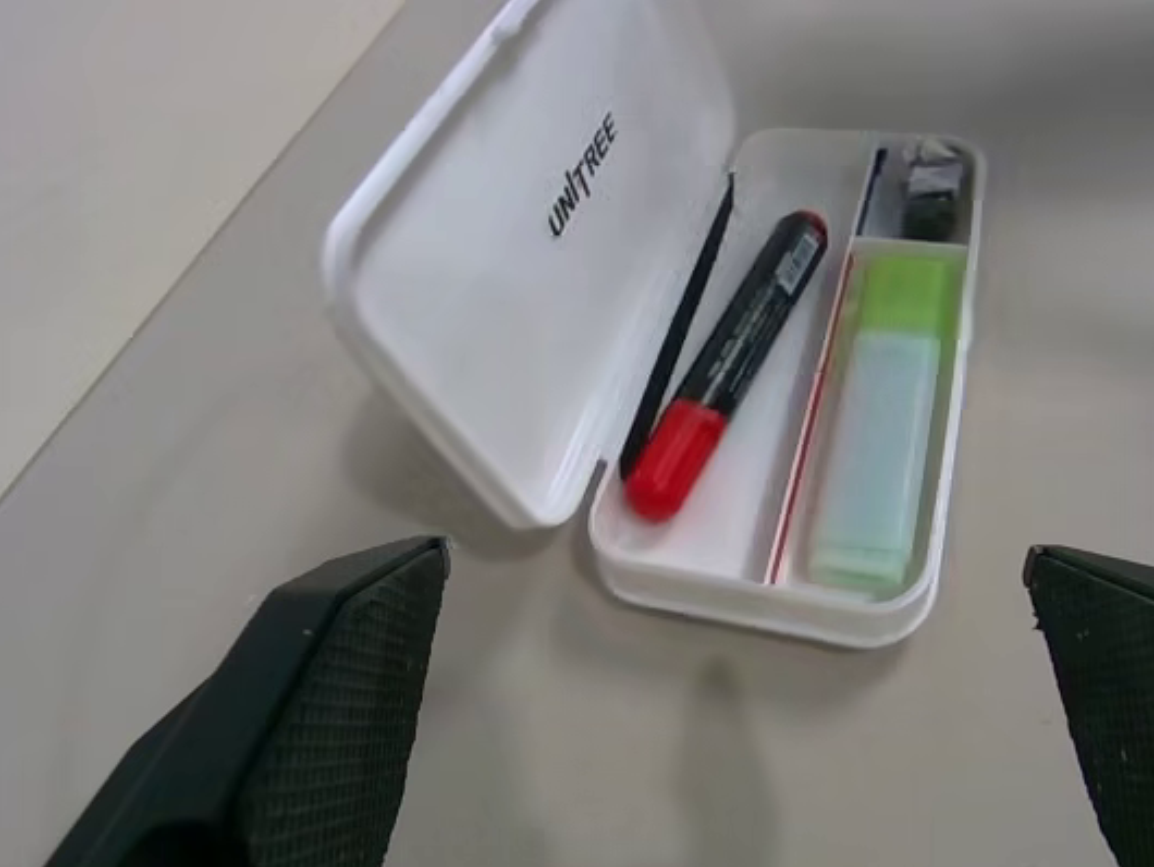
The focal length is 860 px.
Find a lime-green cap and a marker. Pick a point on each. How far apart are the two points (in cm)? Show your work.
Lime-green cap: pixel (909, 290), depth: about 25.6 cm
Marker: pixel (719, 377), depth: about 23.9 cm
Difference across the image: about 6.4 cm
Depth difference = 25.6 - 23.9 = 1.7 cm
Total distance = sqrt(difference across the image^2 + depth difference^2) = sqrt(6.4^2 + 1.7^2) = 6.6 cm
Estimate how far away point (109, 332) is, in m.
0.315
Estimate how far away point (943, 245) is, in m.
0.265
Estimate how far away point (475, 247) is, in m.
0.188
